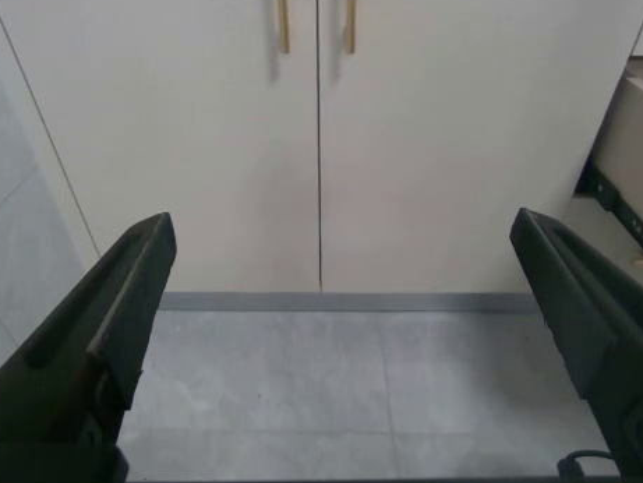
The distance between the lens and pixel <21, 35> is 24.1 in.
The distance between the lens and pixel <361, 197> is 30.9 in.
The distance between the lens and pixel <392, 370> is 36.4 in.
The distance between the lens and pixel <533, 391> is 34.8 in.
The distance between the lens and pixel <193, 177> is 29.7 in.
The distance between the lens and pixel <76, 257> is 33.4 in.
